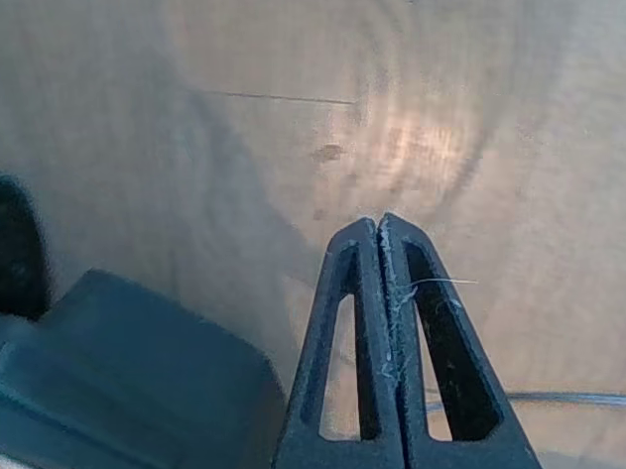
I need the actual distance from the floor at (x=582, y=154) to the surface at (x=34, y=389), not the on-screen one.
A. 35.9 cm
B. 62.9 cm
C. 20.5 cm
A
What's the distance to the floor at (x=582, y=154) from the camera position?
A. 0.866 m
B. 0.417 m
B
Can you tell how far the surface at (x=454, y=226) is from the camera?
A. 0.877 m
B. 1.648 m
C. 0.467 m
C
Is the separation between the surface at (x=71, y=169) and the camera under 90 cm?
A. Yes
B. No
A
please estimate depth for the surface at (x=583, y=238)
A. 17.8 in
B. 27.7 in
A
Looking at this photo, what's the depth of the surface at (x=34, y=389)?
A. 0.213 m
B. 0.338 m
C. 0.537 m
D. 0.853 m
B
